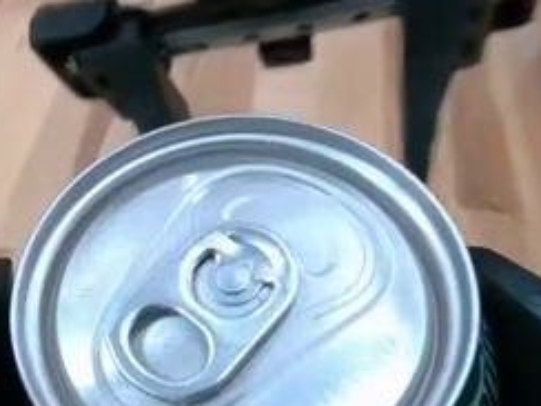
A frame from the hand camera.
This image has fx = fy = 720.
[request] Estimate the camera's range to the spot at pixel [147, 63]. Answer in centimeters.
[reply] 24.5cm.
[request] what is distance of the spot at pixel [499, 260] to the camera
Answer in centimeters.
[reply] 10.1cm.
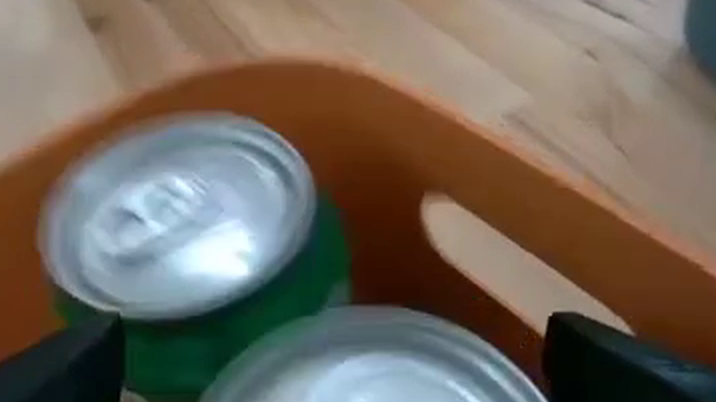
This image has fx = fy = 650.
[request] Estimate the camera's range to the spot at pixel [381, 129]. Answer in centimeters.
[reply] 16.6cm.
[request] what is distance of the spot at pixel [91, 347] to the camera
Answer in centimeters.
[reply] 8.5cm.
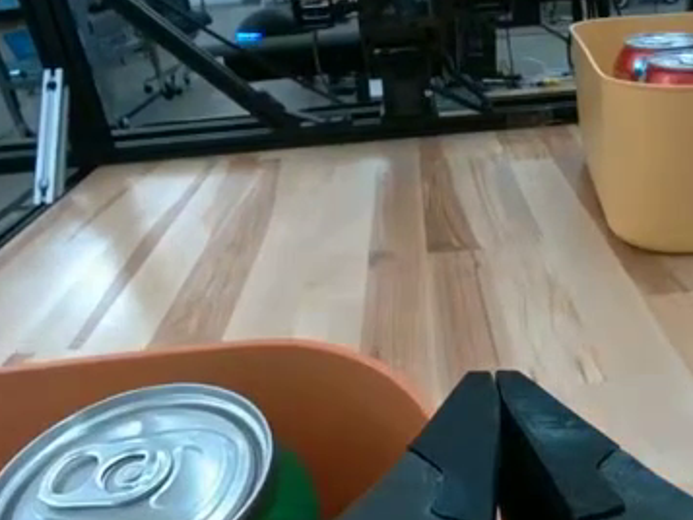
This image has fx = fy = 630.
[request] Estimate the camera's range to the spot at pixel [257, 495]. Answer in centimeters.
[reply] 11.5cm.
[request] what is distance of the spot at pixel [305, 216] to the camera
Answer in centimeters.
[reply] 55.8cm.
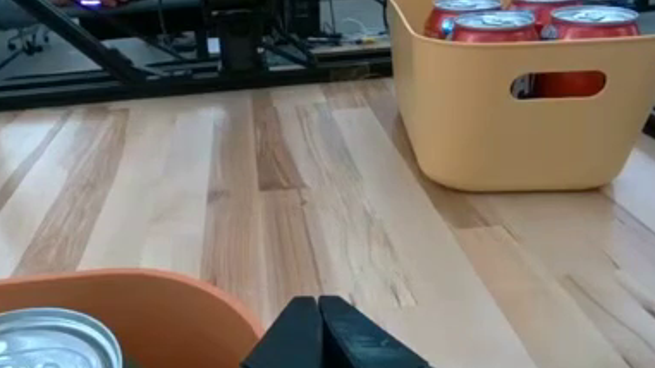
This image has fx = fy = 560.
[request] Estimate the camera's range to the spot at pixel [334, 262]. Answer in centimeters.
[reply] 37.4cm.
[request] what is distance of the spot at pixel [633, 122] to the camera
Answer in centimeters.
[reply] 42.1cm.
